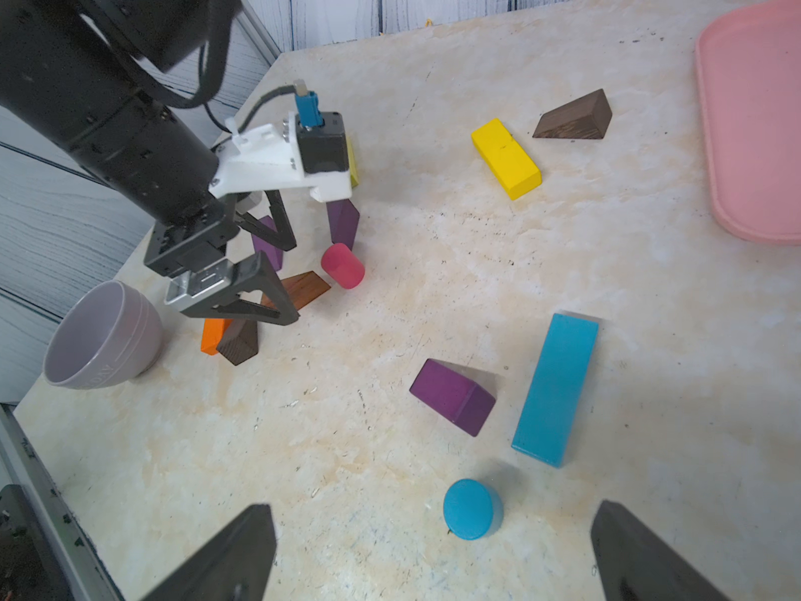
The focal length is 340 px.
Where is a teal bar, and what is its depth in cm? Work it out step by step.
Pixel: (540, 439)
Edge pixels: (535, 458), (574, 317)
Span in pixels = √((574 − 535)² + (458 − 317)²) = 146 px
Actual span ≈ 8.8 cm
Distance = focal length × actual span ÷ span in pixels = 340 × 8.8 ÷ 146 = 20.5 cm
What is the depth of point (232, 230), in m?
0.225
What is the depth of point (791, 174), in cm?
22.1
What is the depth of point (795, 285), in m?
0.198
